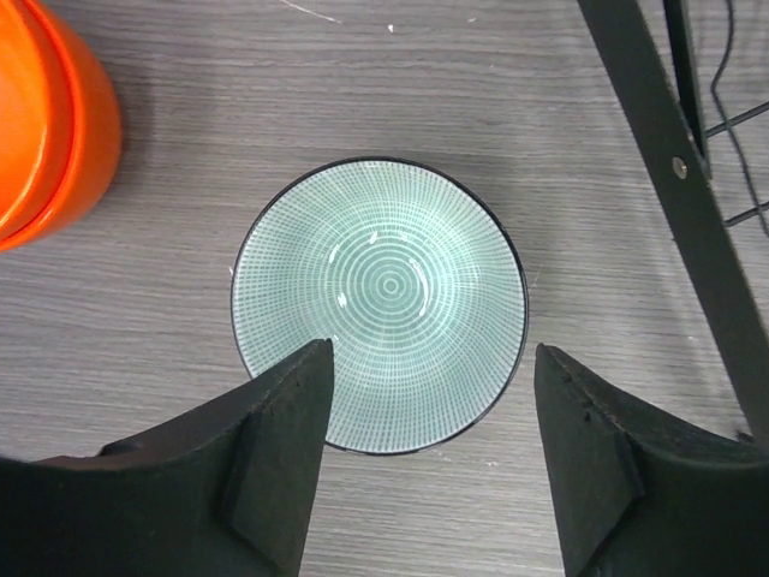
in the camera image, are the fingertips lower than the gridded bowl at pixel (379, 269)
Yes.

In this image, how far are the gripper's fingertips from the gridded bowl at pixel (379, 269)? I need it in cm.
Around 7.7 cm, I'd say.

